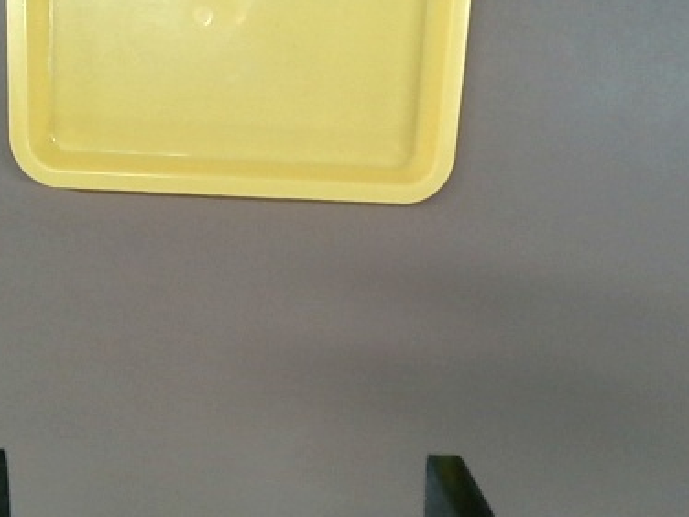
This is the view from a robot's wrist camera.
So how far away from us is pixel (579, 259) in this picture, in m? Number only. 0.600
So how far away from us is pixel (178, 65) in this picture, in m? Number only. 0.523
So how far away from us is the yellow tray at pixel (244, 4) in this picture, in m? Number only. 0.519
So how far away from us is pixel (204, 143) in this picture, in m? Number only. 0.541
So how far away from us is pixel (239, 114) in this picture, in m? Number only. 0.539
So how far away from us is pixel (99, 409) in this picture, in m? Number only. 0.578
